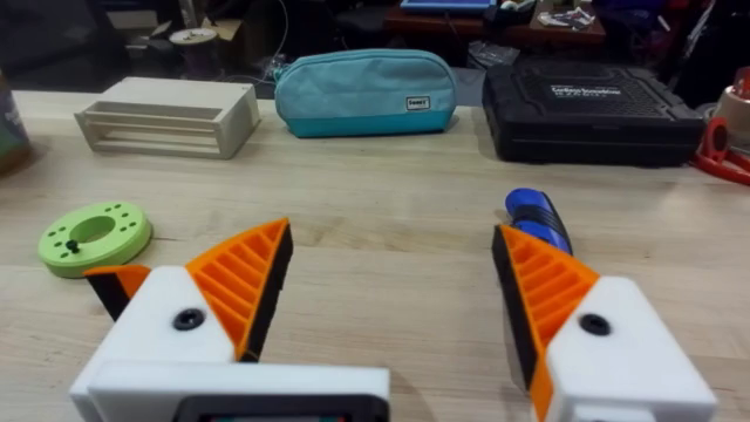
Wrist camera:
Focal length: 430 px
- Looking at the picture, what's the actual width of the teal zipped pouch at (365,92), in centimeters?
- I'd estimate 10.8 cm.
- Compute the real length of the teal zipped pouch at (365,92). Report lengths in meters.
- Roughly 0.239 m at its longest.
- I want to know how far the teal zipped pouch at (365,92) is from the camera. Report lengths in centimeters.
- I'd say 55.1 cm.
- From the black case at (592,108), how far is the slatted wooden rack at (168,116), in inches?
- Straight line: 20.2 in.
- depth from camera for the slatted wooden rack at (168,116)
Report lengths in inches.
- I'd say 20.8 in.
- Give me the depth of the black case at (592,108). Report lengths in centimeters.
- 50.8 cm, roughly.
